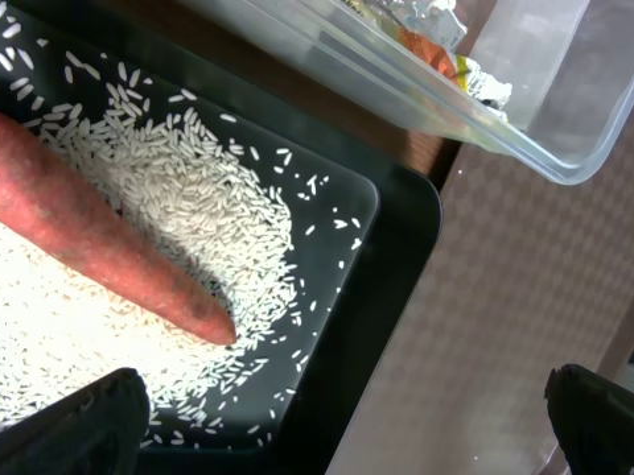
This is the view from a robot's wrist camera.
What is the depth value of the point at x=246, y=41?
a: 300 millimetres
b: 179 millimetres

b

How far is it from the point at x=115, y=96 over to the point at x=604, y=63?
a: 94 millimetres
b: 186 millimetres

b

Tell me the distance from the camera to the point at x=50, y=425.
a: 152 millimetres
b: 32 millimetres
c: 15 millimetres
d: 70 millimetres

d

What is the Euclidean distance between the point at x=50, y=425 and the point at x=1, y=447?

7 millimetres

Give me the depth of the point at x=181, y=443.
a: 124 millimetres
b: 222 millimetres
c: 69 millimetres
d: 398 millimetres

b

